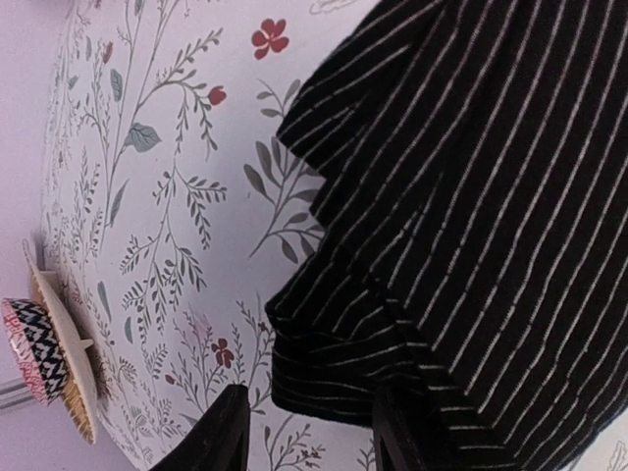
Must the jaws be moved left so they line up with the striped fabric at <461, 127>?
No
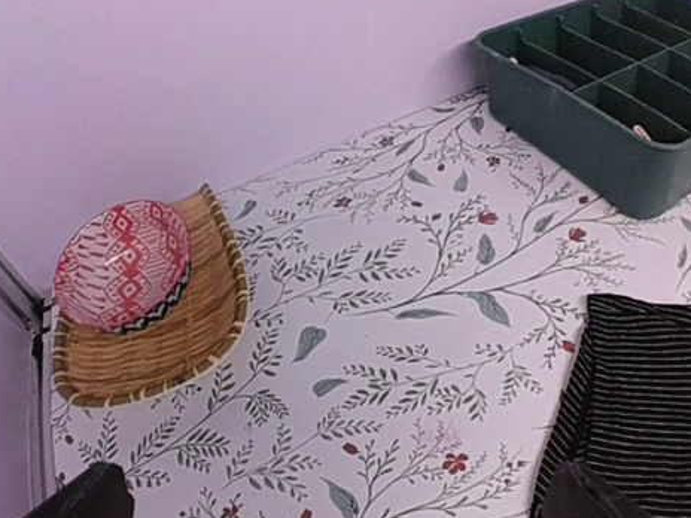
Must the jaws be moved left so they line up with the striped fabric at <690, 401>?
No
